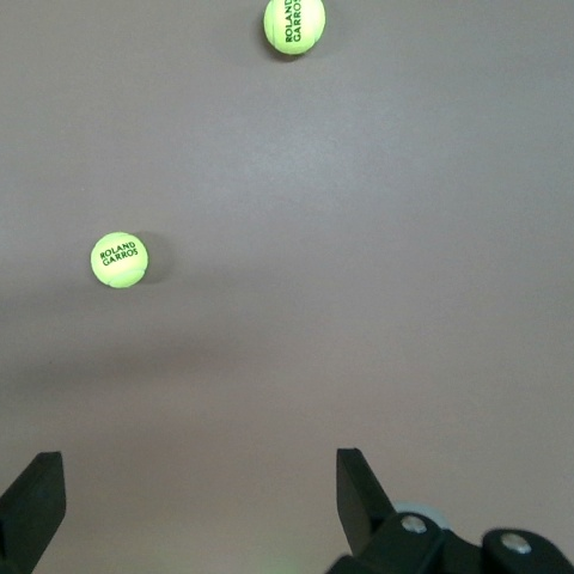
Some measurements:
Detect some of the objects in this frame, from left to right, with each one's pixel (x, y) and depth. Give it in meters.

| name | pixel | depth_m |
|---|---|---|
| yellow tennis ball | [118, 260] | 0.540 |
| yellow tennis ball | [292, 26] | 0.502 |

